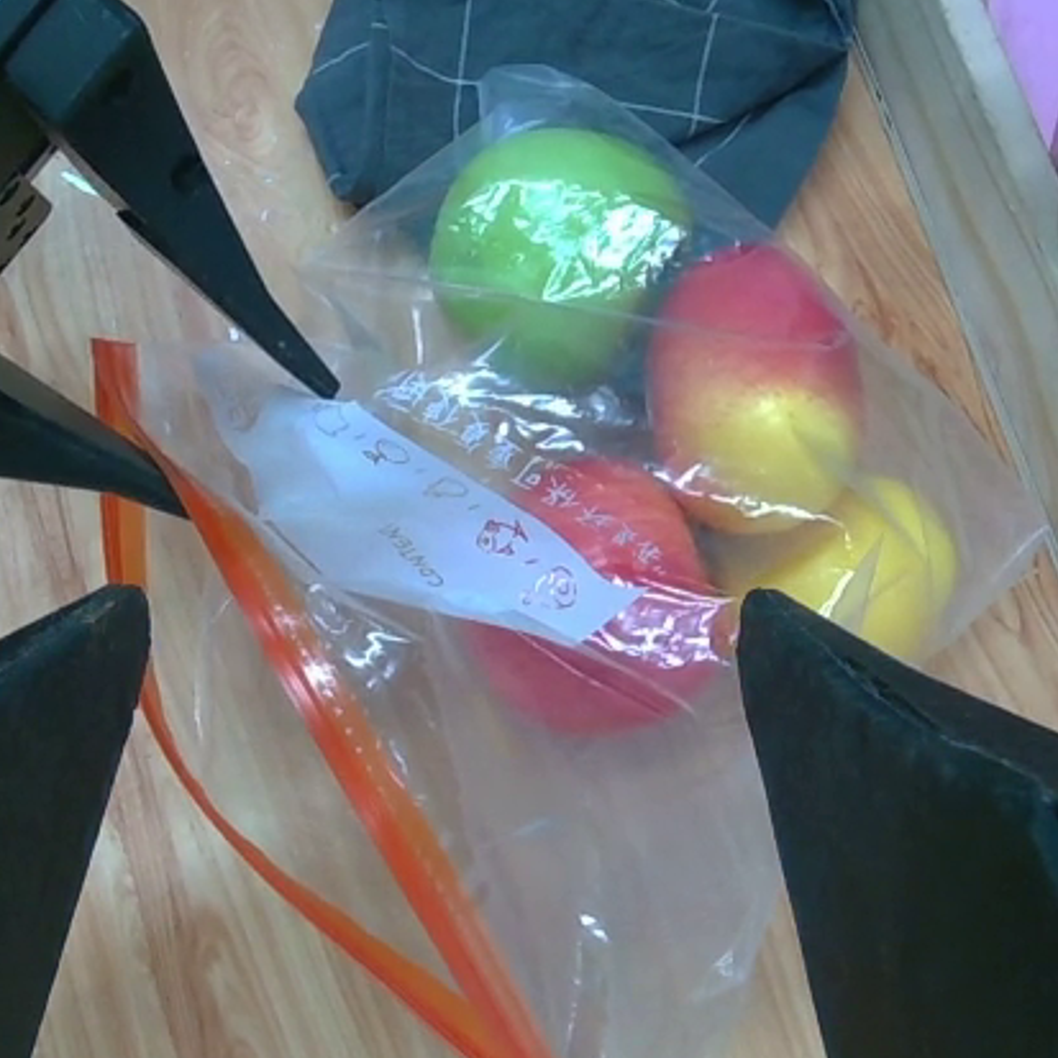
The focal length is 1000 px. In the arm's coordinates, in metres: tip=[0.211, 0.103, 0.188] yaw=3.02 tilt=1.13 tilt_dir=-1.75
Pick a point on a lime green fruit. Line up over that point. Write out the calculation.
Lime green fruit: pixel (559, 216)
Where the gripper would land: (402, 668)
Gap right in the picture ≈ 0.040 m
Gap up in the picture ≈ 0.125 m
Picture right, in the arm's axes = (cos(yaw), sin(yaw)) = (cos(3.02), sin(3.02)) = (-0.993, 0.121)
Picture up, in the arm's axes = (-sin(yaw), cos(yaw)) = (-0.121, -0.993)
Move = gap right × picture right + gap up × picture up = 0.040 × (-0.993, 0.121) + 0.125 × (-0.121, -0.993) = (-0.055, -0.119) m
New position = tip + move = (0.211, 0.103) + (-0.055, -0.119) = (0.156, -0.016) m
Length of the move = √((-0.055)² + (-0.119)²) = 0.131 m
Lined up already (within 0.02 m)? 0.131 ≥ 0.02, so no
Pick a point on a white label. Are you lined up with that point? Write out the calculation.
White label: pixel (395, 529)
Where the gripper would land: (402, 668)
Gap right in the picture ≈ -0.003 m
Gap up in the picture ≈ 0.033 m
Picture right, in the arm's axes = (cos(yaw), sin(yaw)) = (cos(3.02), sin(3.02)) = (-0.993, 0.121)
Picture up, in the arm's axes = (-sin(yaw), cos(yaw)) = (-0.121, -0.993)
Move = gap right × picture right + gap up × picture up = -0.003 × (-0.993, 0.121) + 0.033 × (-0.121, -0.993) = (-0.001, -0.033) m
New position = tip + move = (0.211, 0.103) + (-0.001, -0.033) = (0.210, 0.070) m
Length of the move = √((-0.001)² + (-0.033)²) = 0.033 m
Lined up (within 0.02 m)? 0.033 ≥ 0.02, so no
